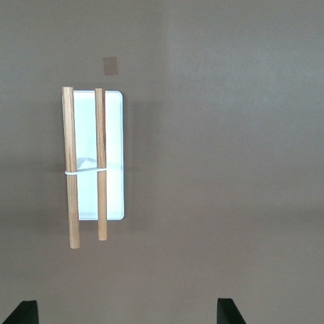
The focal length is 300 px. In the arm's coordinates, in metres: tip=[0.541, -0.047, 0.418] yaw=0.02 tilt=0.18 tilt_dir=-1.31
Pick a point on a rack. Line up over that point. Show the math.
Rack: at (115, 140)
Going straight down, the gripper lands at: (132, 164)
Gap right in the image ≈ -0.029 m
Gap up in the image ≈ 0.047 m
Image right, in the arm's axes = (cos(yaw), sin(yaw)) = (cos(0.02), sin(0.02)) = (1.000, 0.020)
Image up, in the arm's axes = (-sin(yaw), cos(yaw)) = (-0.020, 1.000)
Move = gap right · image right + gap up · image up = -0.029 · (1.000, 0.020) + 0.047 · (-0.020, 1.000) = (-0.030, 0.046) m
Goal = tip + move = (0.541, -0.047) + (-0.030, 0.046) = (0.511, -0.001) m
Distance to move = √((-0.030)² + 0.046²) = 0.055 m
Lined up before the move (within 0.02 m)? 0.055 ≥ 0.02, so no
